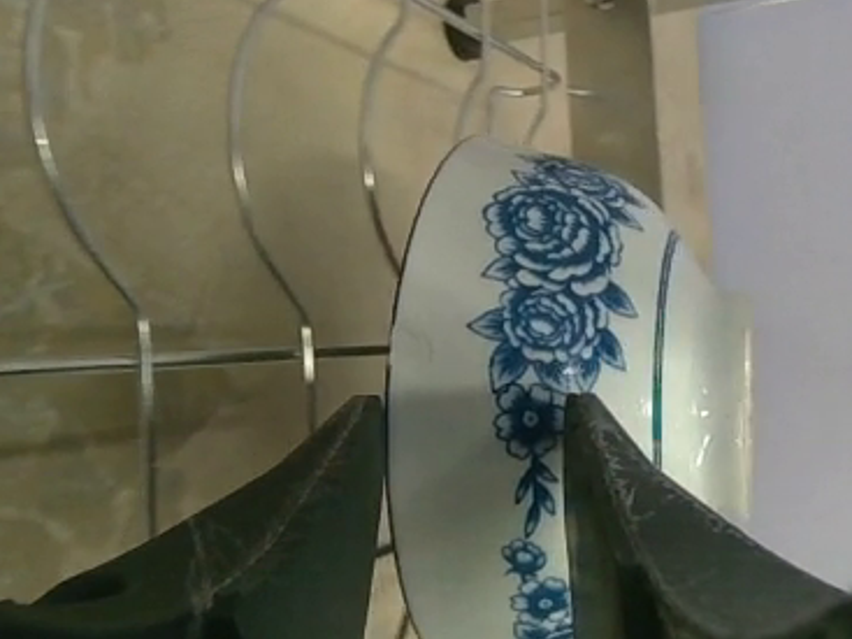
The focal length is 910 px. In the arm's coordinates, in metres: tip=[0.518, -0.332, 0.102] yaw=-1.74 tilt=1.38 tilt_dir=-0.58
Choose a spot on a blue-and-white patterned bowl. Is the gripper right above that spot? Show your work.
Blue-and-white patterned bowl: pixel (551, 286)
Going straight down, the gripper lands at: (472, 413)
Error right in the image ≈ 0.010 m
Error up in the image ≈ 0.022 m
Image right, in the arm's axes = (cos(yaw), sin(yaw)) = (cos(-1.74), sin(-1.74)) = (-0.168, -0.986)
Image up, in the arm's axes = (-sin(yaw), cos(yaw)) = (0.986, -0.168)
Move = error right × image right + error up × image up = 0.010 × (-0.168, -0.986) + 0.022 × (0.986, -0.168) = (0.020, -0.014) m
Target = tip + move = (0.518, -0.332) + (0.020, -0.014) = (0.538, -0.346) m
Length of the move = √(0.020² + (-0.014)²) = 0.024 m
Lined up (within 0.02 m)? 0.024 ≥ 0.02, so no
